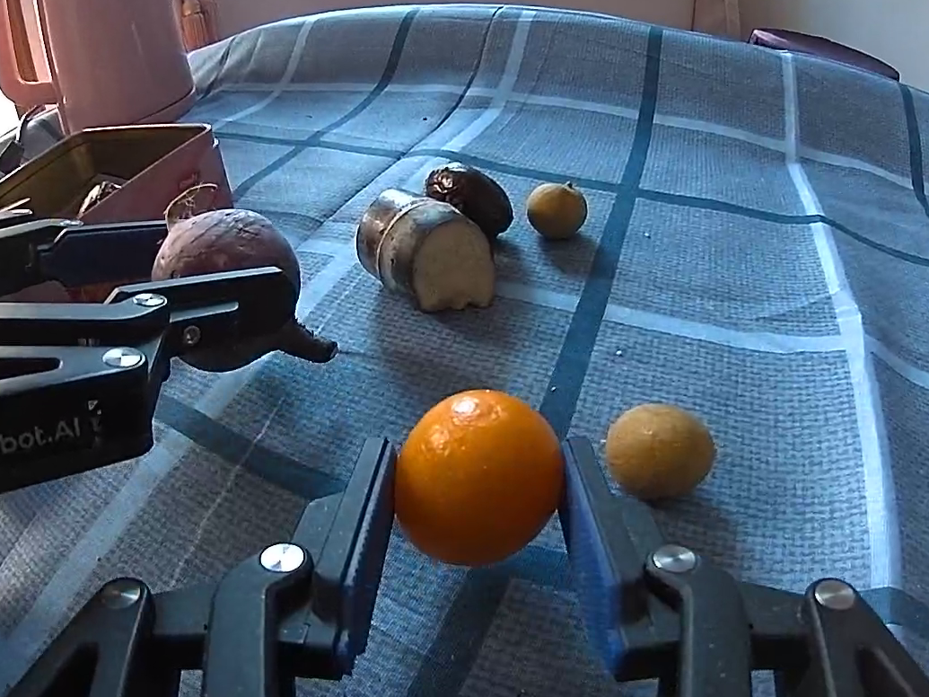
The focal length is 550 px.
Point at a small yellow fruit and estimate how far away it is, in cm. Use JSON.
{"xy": [657, 447], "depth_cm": 12.8}
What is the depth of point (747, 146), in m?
0.32
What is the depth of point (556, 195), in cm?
23.3
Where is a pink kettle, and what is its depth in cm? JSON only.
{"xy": [109, 26], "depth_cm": 35.2}
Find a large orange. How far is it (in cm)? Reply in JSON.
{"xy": [483, 463], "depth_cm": 10.2}
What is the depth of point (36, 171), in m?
0.27
